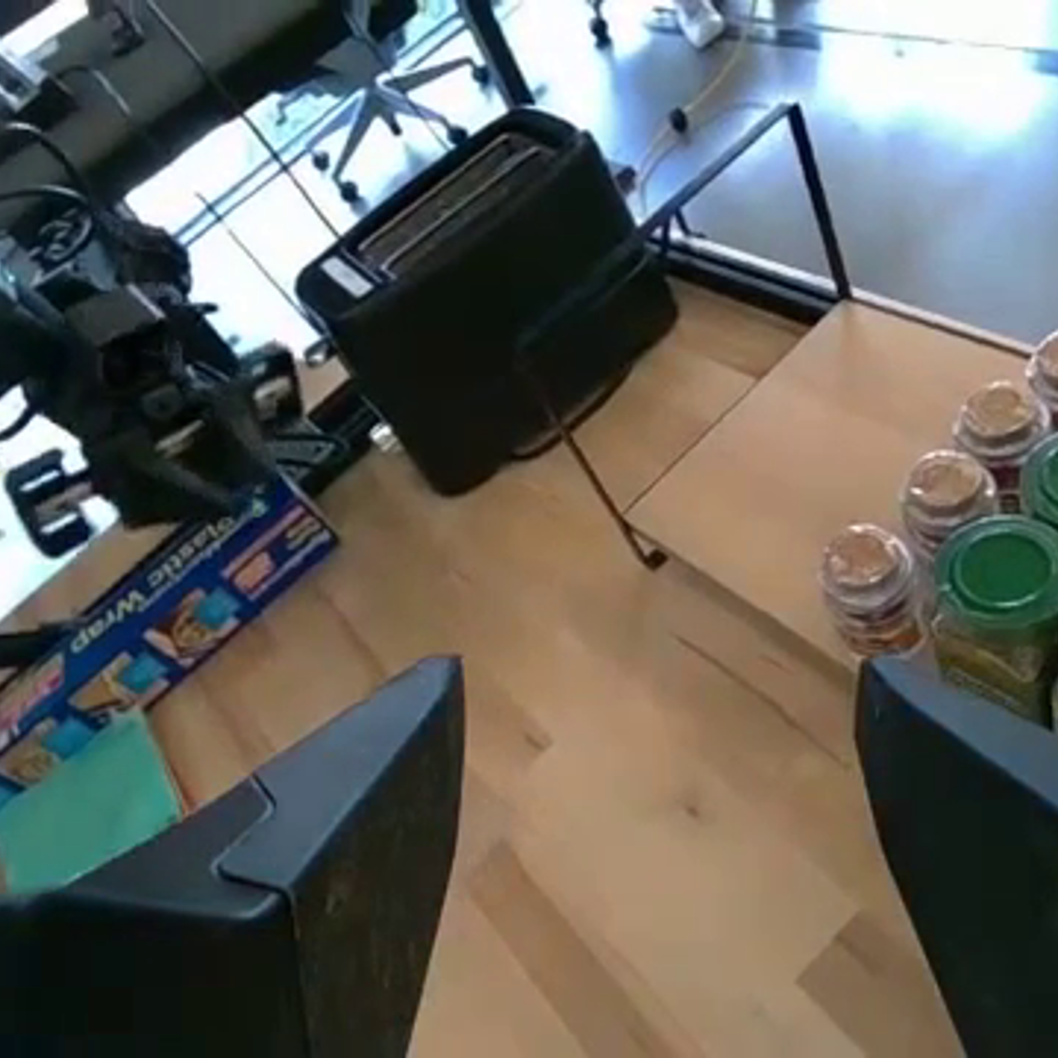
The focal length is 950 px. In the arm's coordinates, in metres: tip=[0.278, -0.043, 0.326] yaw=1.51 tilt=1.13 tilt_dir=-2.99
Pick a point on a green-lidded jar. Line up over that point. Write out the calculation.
Green-lidded jar: at (1006, 559)
Going straight down, the gripper lands: below the image
Error right in the image ≈ 0.061 m
Error up in the image ≈ 0.145 m
Image right, in the arm's axes = (cos(yaw), sin(yaw)) = (cos(1.51), sin(1.51)) = (0.061, 0.998)
Image up, in the arm's axes = (-sin(yaw), cos(yaw)) = (-0.998, 0.061)
Move = error right × image right + error up × image up = 0.061 × (0.061, 0.998) + 0.145 × (-0.998, 0.061) = (-0.141, 0.070) m
Target = tip + move = (0.278, -0.043) + (-0.141, 0.070) = (0.137, 0.027) m
Distance to move = √((-0.141)² + 0.070²) = 0.157 m
Lined up before the move (within 0.02 m)? 0.157 ≥ 0.02, so no
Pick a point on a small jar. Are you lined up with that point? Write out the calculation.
Small jar: at (1000, 430)
Going straight down, the gripper lands: below the image
Error right in the image ≈ 0.082 m
Error up in the image ≈ 0.241 m
Image right, in the arm's axes = (cos(yaw), sin(yaw)) = (cos(1.51), sin(1.51)) = (0.061, 0.998)
Image up, in the arm's axes = (-sin(yaw), cos(yaw)) = (-0.998, 0.061)
Move = error right × image right + error up × image up = 0.082 × (0.061, 0.998) + 0.241 × (-0.998, 0.061) = (-0.236, 0.097) m
Target = tip + move = (0.278, -0.043) + (-0.236, 0.097) = (0.042, 0.054) m
Distance to move = √((-0.236)² + 0.097²) = 0.255 m
Lined up (within 0.02 m)? 0.255 ≥ 0.02, so no
